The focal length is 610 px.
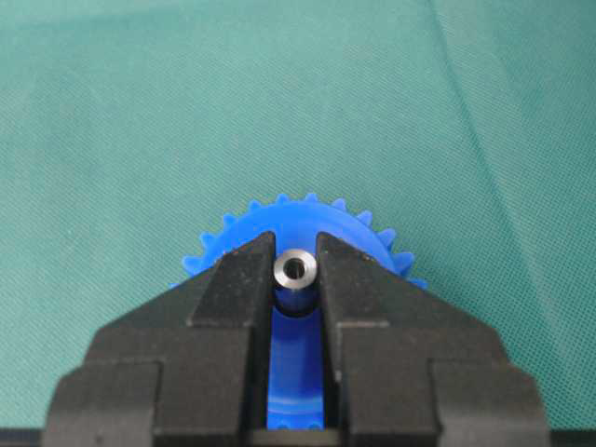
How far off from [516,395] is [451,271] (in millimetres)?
138

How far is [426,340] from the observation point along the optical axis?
0.091 metres

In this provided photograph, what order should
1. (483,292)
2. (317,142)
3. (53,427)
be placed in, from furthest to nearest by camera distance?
(317,142) > (483,292) > (53,427)

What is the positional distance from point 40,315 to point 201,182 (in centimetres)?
7.5

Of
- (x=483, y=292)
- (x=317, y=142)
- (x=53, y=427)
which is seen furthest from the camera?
(x=317, y=142)

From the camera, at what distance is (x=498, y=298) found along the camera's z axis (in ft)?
0.689

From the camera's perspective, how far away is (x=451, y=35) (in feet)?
0.845

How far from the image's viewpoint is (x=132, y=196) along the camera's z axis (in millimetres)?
231

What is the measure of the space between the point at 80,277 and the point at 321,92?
11.8cm

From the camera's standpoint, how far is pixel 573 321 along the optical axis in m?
0.206

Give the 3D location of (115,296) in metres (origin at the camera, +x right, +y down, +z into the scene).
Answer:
(-0.063, 0.023, 0.214)

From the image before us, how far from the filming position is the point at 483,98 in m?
0.244

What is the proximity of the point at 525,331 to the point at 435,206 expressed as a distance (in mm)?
55

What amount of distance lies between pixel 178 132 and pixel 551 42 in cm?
16.0

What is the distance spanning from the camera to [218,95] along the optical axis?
0.815 ft

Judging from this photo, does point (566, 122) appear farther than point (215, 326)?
Yes

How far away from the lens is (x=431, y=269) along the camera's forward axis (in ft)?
0.705

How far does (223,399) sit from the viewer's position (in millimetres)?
81

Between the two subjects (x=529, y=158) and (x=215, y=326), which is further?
(x=529, y=158)

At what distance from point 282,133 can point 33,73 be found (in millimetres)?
111

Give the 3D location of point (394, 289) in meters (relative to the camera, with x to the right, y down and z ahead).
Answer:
(0.018, 0.010, 0.111)

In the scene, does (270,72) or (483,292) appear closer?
(483,292)

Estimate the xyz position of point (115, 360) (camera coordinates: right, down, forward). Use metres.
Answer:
(-0.025, 0.018, 0.085)
